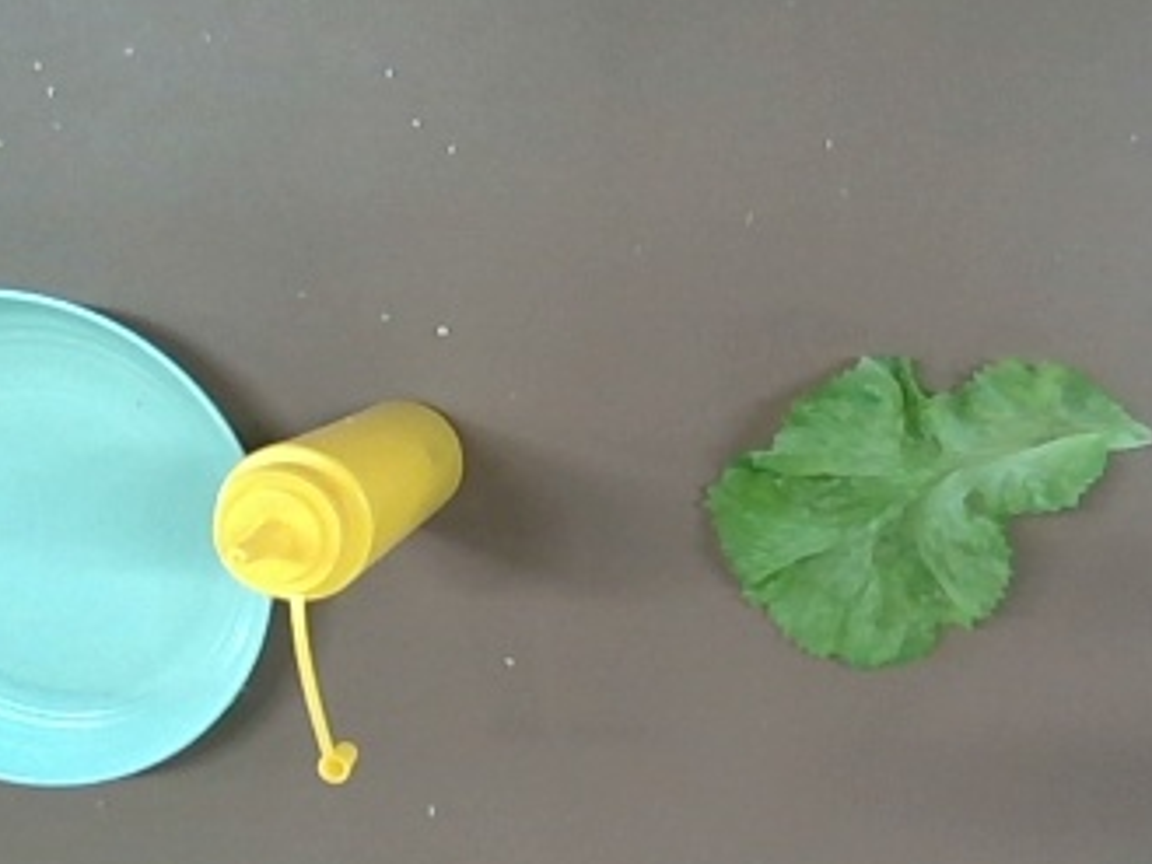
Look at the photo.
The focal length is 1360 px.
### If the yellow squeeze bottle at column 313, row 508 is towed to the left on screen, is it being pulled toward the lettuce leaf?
no

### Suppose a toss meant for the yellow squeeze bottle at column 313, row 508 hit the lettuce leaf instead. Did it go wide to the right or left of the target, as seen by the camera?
right

